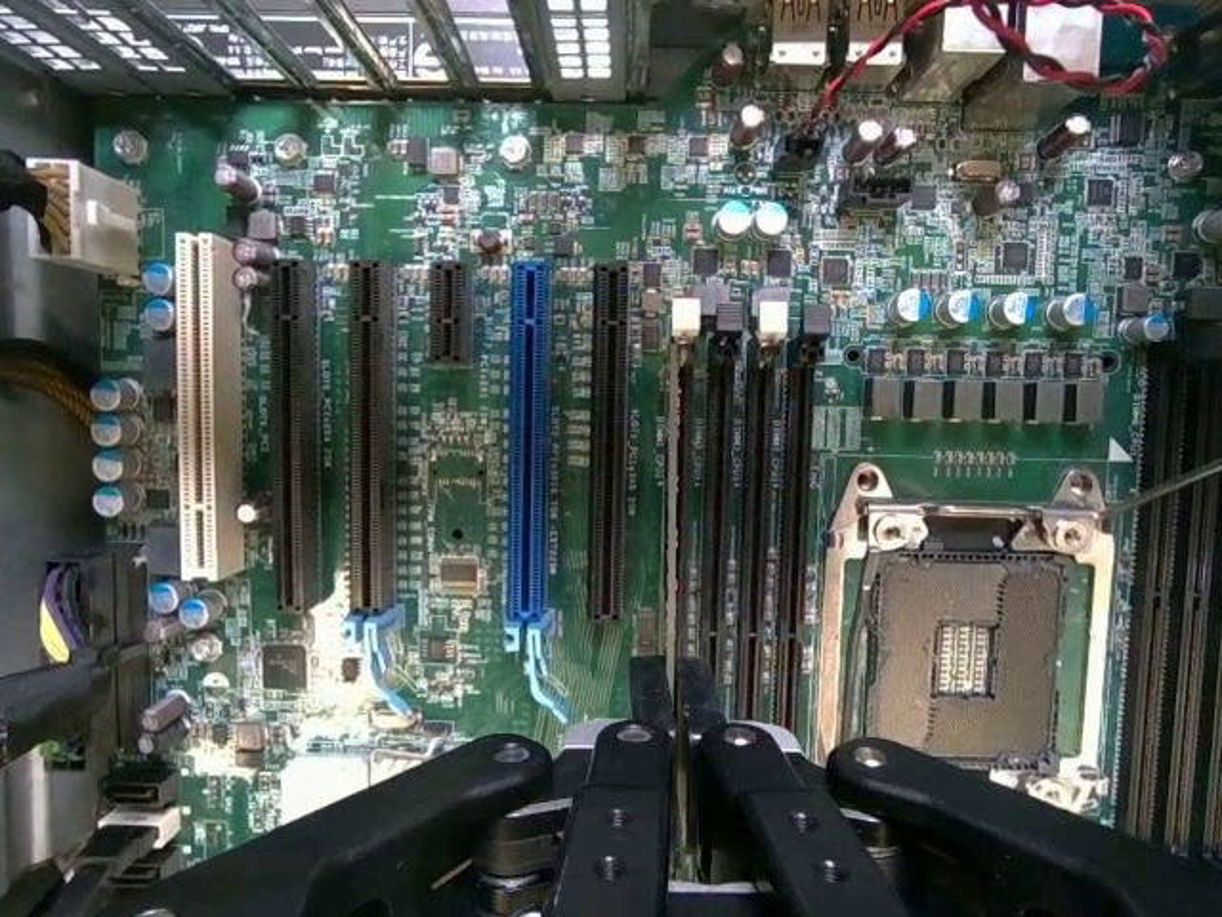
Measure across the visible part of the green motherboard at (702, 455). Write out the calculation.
Actual size ≈ 23.6 cm
Endpoints: (242, 476), (1141, 436)
Size in pixels = √((1141 − 242)² + (476 − 436)²) = 900 px
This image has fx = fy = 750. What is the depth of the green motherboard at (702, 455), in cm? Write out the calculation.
Depth = focal length × actual size / size in pixels = 750 × 23.6 / 900 = 19.7 cm
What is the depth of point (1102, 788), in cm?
19.8
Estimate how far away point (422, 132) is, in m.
0.190
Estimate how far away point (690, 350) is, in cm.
18.8
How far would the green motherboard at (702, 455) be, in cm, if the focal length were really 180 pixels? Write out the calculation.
Depth = focal length × actual size / size in pixels = 180 × 23.6 / 900 = 4.7 cm
